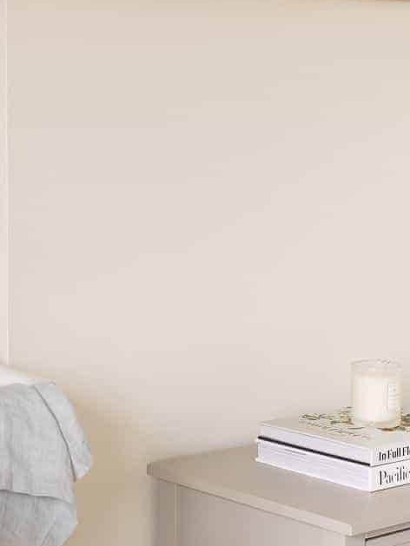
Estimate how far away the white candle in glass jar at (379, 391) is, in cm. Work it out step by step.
Edges: (376, 362), (376, 428)
Real span ≈ 9.2 cm
Span in the image = 428 − 362 = 66 px
Focal length ≈ 1490 px
Depth = focal length × real span ÷ span in the image = 1490 × 9.2 ÷ 66 = 207.7 cm
